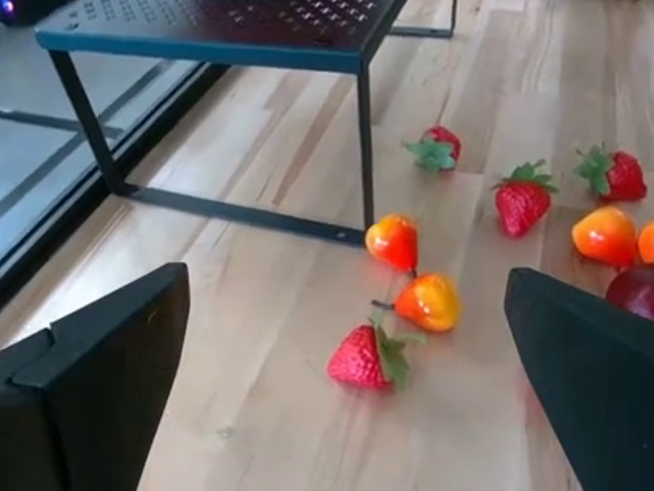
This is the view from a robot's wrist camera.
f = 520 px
Tell me how far it is between the black perforated metal stand near <305, 19> and the strawberry near <523, 188>.
Options: 6.5 cm | 10.5 cm | 16.9 cm
16.9 cm
For this image, determine the depth of the black perforated metal stand near <305, 19>.
Options: 19.2 cm | 8.7 cm | 28.5 cm | 13.0 cm
28.5 cm
Does the strawberry near <523, 188> measure wider than 6.1 cm across?
Options: Yes | No
No
